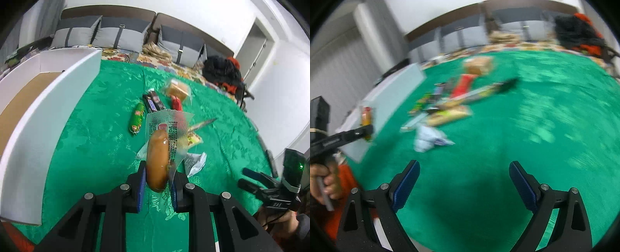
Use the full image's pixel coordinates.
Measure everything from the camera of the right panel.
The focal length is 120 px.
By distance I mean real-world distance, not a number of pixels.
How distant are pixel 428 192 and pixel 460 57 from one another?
1.003m

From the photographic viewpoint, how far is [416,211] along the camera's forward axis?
0.134 meters

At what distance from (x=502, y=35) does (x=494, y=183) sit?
1246 mm

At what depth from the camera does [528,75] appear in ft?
0.877

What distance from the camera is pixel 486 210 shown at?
11.4 cm

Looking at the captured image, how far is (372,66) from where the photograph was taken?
2.167 m

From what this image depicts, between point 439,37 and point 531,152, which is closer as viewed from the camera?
point 531,152

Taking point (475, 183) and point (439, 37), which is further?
point (439, 37)

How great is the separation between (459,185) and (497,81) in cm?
26.6

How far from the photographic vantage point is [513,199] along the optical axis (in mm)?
112

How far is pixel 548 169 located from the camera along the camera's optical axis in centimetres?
11.7

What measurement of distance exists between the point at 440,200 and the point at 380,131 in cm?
32.2

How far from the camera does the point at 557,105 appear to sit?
174 mm

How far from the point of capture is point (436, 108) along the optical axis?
0.229 meters

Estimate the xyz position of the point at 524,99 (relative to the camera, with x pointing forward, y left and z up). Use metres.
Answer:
(0.213, -0.123, 0.059)

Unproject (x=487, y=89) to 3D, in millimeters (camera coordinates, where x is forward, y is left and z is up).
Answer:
(244, -50, 82)

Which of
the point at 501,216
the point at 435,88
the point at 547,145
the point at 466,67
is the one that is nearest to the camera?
the point at 501,216
